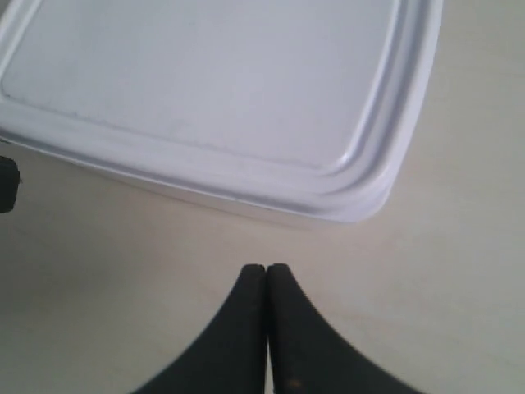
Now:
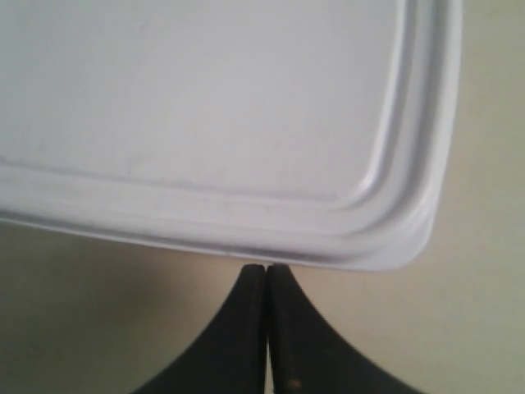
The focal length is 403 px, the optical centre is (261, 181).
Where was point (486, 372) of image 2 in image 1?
out of view
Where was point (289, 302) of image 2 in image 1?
on the gripper
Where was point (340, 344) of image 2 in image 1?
on the gripper
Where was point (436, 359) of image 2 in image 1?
out of view
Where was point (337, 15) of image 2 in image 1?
out of view
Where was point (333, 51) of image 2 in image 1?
out of view
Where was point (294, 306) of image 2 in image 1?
on the gripper
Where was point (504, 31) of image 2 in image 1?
out of view
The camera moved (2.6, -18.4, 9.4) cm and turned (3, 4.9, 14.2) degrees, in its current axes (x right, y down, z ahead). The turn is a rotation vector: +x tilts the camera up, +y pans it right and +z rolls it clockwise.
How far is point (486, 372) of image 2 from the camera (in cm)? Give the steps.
In image 1: out of view, so can't triangulate
Depth by eye ≈ 13.1 cm
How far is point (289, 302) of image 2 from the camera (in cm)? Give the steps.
In image 1: it moves with the camera, so can't triangulate
Depth by eye ≈ 9.2 cm
